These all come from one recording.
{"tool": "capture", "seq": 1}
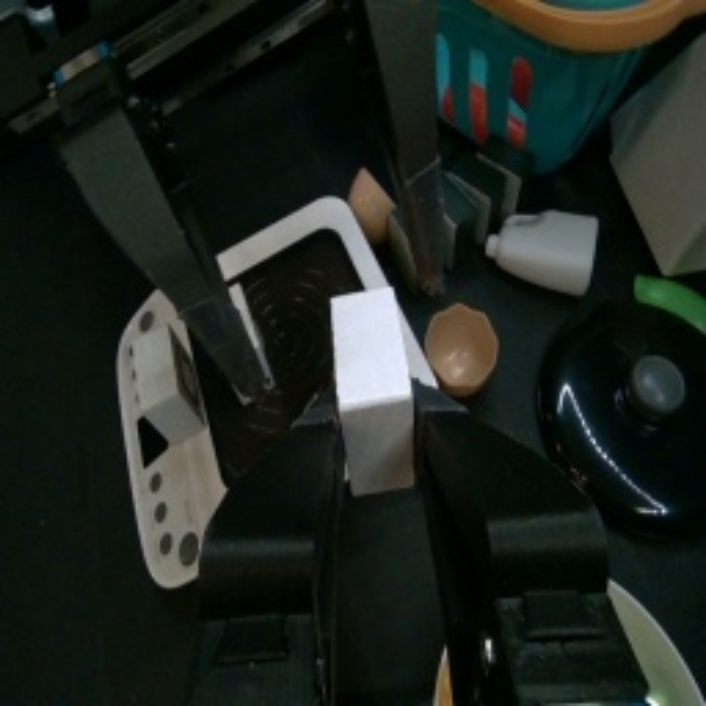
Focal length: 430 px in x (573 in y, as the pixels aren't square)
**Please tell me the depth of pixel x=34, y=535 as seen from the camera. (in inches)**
~12.1 in

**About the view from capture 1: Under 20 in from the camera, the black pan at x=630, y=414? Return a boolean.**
True

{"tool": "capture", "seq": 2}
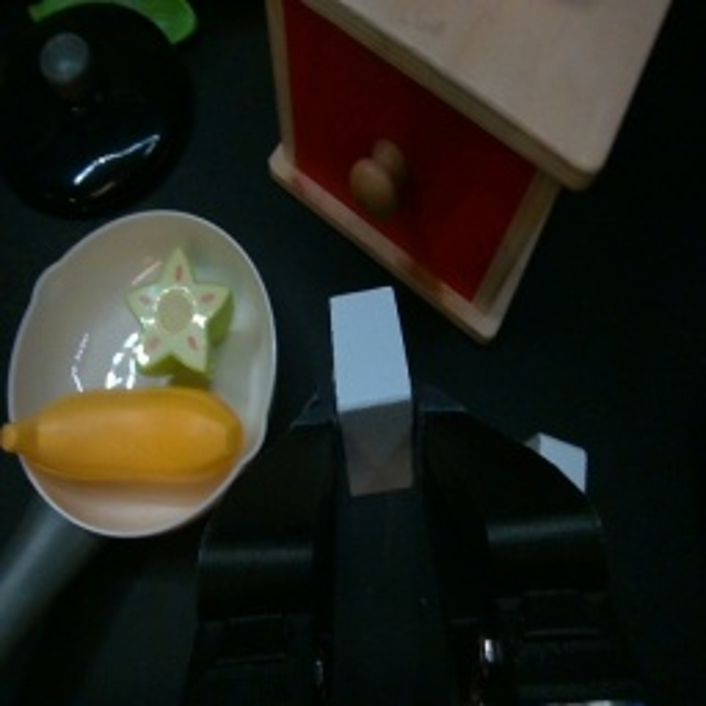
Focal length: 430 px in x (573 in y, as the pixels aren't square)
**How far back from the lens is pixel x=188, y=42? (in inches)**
~12.3 in

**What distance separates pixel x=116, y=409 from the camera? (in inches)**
~7.3 in

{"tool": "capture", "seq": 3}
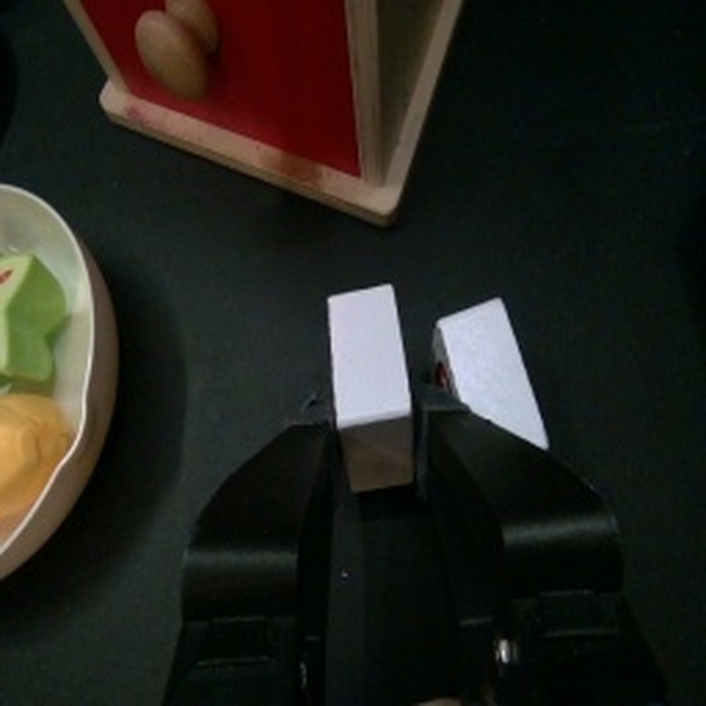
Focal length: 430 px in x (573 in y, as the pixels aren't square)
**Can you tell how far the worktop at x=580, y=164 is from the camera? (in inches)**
~7.4 in

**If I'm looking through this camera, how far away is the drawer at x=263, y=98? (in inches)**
~6.9 in

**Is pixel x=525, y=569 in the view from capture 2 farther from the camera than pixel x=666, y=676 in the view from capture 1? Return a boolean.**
False

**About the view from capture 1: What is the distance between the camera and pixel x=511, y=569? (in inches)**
~2.8 in

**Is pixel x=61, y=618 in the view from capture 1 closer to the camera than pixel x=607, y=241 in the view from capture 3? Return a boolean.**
False

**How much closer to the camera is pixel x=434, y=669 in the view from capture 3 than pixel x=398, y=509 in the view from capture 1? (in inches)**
5.5 in

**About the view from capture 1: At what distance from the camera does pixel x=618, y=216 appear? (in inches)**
~14.8 in

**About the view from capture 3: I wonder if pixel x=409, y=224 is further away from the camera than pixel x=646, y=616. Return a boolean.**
True

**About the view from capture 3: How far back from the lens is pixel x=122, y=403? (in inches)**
~7.2 in

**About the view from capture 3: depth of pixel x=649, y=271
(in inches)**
~6.8 in

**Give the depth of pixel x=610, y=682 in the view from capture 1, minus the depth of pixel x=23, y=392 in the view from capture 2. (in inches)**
-5.3 in

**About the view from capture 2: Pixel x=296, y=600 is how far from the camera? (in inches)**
~2.8 in

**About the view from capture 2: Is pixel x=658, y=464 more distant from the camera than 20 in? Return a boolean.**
False

